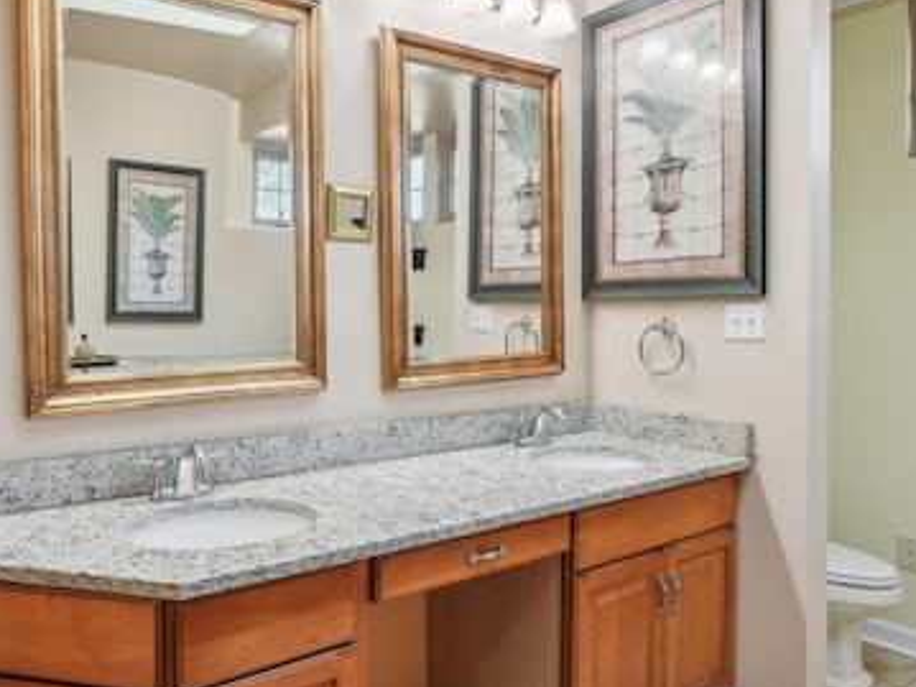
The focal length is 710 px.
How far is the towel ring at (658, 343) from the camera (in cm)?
223.2
